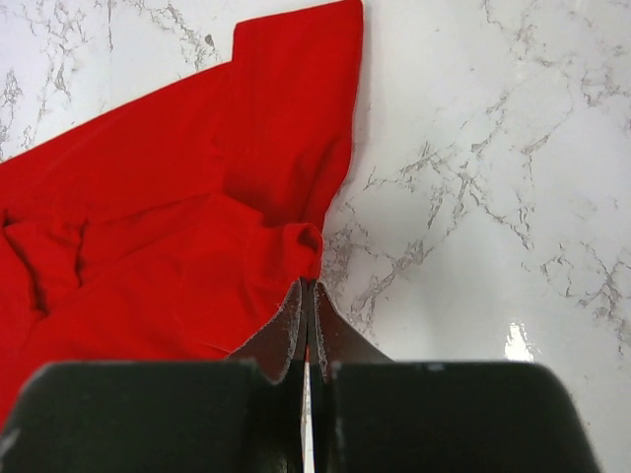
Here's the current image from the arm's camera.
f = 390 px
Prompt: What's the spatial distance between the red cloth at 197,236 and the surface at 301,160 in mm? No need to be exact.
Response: 101 mm

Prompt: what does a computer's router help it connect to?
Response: a network or the internet

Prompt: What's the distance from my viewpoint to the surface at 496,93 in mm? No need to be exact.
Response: 228 mm

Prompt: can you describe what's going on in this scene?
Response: a black gripper is reaching in from the bottom and seems to be pinching a piece of red fabric. the fabric is rumpled and partly folded over, lying on a white marble-look surface with grey veins.

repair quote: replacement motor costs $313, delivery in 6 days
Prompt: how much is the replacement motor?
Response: $313

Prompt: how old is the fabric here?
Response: i can't tell its age from a photo.

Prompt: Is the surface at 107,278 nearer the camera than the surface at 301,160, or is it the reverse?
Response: The surface at 301,160

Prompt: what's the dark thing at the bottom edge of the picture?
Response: the gripper's black fingers

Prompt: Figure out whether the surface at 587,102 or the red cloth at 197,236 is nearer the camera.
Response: The surface at 587,102

